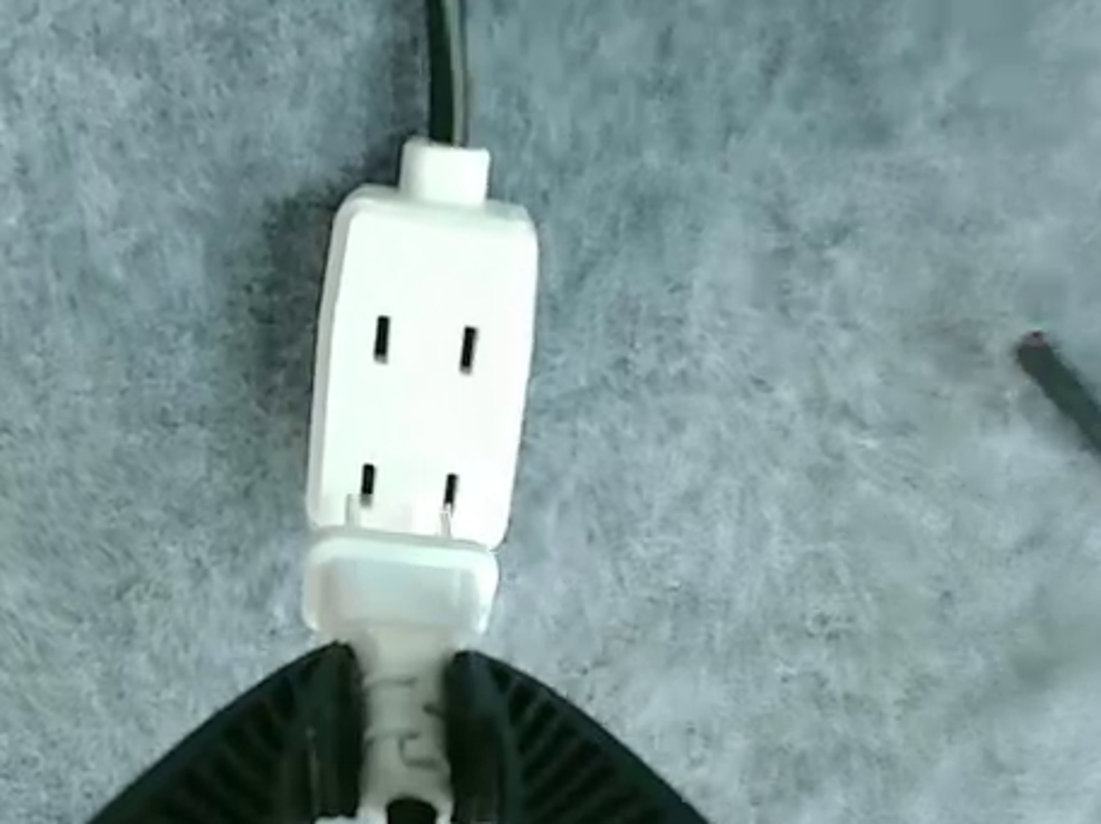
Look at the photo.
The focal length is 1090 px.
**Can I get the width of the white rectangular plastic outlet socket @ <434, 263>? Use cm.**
2.8 cm

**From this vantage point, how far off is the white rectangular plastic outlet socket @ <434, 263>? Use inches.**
5.5 in

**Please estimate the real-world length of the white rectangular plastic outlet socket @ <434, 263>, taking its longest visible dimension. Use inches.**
1.8 in

